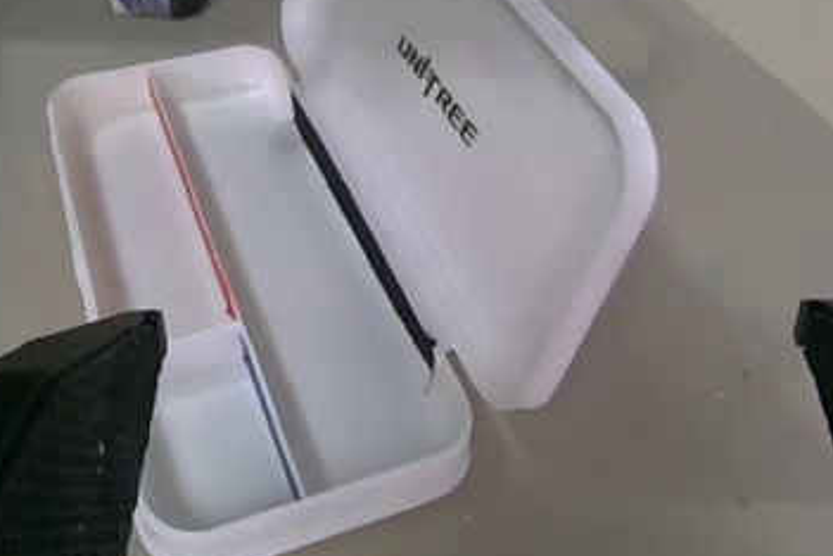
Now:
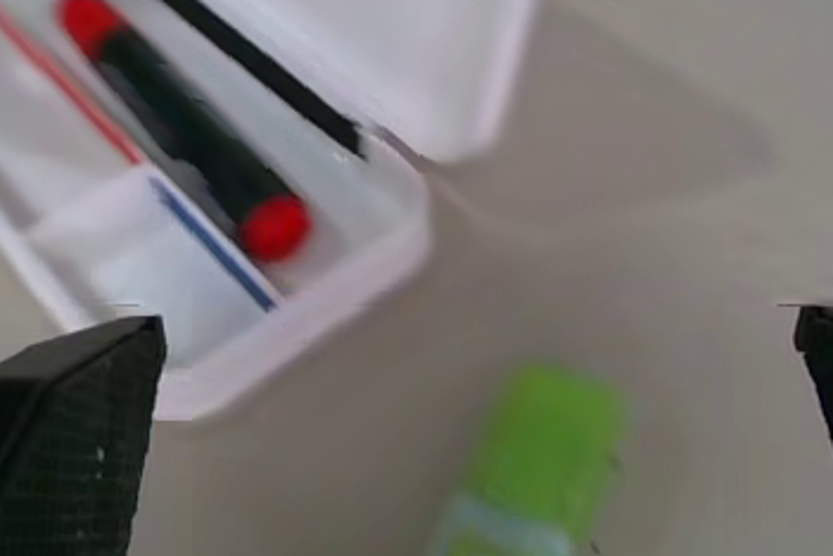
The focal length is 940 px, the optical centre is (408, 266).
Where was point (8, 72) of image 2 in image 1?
[163, 193]
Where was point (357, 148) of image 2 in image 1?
[431, 362]
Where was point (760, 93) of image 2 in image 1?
out of view
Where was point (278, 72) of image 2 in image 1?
[386, 265]
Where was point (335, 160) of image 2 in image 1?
[409, 366]
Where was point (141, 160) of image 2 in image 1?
[236, 315]
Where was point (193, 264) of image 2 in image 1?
[248, 424]
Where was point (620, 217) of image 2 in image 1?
[658, 506]
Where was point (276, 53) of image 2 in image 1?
[391, 246]
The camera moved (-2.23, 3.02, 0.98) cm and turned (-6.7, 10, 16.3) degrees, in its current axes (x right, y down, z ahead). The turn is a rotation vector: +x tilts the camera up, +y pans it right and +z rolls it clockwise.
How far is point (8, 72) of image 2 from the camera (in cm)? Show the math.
In image 1: (163, 193)
Lens distortion: small
Corrected for the turn = (163, 193) rotated by (6.7, -10, -16.3) degrees = (-53, 176)
Disparity in y = 176 − 72 = 104 px
Pixels from centre = 176 − 266 = -90 px
Depth = (focal length × move down − pixels from centre × move ahead) ÷ disparity = (940 × 3.02 − (-90) × 0.98) ÷ 104 = (2838.8 − (-88.2)) ÷ 104 = 2927 ÷ 104 = 28.1 cm
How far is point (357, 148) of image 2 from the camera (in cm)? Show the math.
In image 1: (431, 362)
Lens distortion: small
Corrected for the turn = (431, 362) rotated by (6.7, -10, -16.3) degrees = (279, 266)
Disparity in y = 266 − 148 = 118 px
Pixels from centre = 266 − 266 = 0 px
Depth = (focal length × move down − pixels from centre × move ahead) ÷ disparity = (940 × 3.02 − 0 × 0.98) ÷ 118 = (2838.8 − 0) ÷ 118 = 2838.8 ÷ 118 = 24.1 cm
